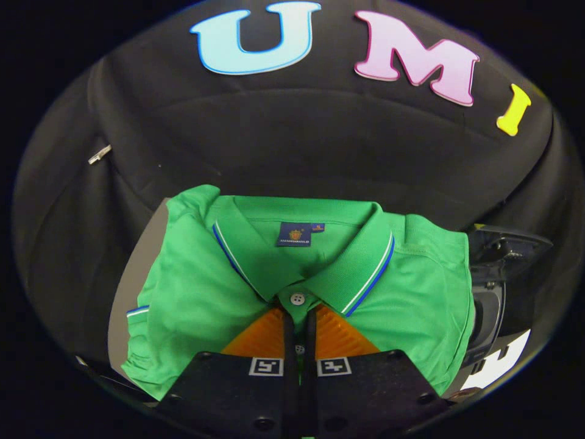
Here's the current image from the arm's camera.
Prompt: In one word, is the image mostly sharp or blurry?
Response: Sharp

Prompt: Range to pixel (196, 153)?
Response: approximately 23.8 inches

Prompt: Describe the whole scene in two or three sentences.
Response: A folded green polo shirt with striped collar edges lies in front of a dark fabric background. Large colourful letters are arranged on the dark fabric above it. A black gripper with orange fingers and square black-and-white markers reaches in from the bottom of the wide-angle view.

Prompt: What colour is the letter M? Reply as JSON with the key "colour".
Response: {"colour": "pink"}

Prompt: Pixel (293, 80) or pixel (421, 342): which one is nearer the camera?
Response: pixel (421, 342)

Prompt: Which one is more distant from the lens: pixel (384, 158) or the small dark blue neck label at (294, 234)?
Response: pixel (384, 158)

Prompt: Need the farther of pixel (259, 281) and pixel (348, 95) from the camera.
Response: pixel (348, 95)

